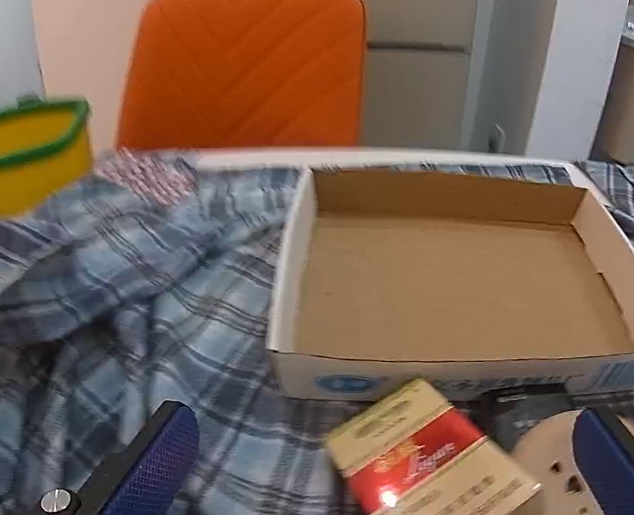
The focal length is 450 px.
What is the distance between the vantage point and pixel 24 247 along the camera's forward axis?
258 mm

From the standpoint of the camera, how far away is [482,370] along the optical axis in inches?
8.03

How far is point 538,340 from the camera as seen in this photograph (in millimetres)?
257

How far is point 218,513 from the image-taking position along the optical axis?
0.561 feet

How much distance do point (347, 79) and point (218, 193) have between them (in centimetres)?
19.4

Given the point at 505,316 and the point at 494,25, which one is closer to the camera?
the point at 505,316

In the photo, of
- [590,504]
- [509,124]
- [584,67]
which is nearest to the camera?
[590,504]

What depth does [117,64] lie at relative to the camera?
1.422 meters

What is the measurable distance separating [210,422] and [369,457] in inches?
3.59

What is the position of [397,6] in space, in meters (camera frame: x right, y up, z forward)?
(0.165, 0.577, 0.900)

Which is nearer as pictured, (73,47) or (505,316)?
(505,316)

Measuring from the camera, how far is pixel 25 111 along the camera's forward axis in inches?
14.74

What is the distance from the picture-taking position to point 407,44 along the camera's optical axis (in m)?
0.957

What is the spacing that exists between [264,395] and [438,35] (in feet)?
3.201

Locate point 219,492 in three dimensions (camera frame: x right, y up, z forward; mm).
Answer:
(-47, -104, 179)

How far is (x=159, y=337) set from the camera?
0.254m

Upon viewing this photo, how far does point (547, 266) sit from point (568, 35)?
3.408 ft

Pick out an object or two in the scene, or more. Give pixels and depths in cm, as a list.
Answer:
- open cardboard box (456,271): 31.0 cm
- tan round disc (558,510): 14.0 cm
- plaid cloth (19,328): 19.7 cm
- red-and-cream pack (436,483): 14.8 cm
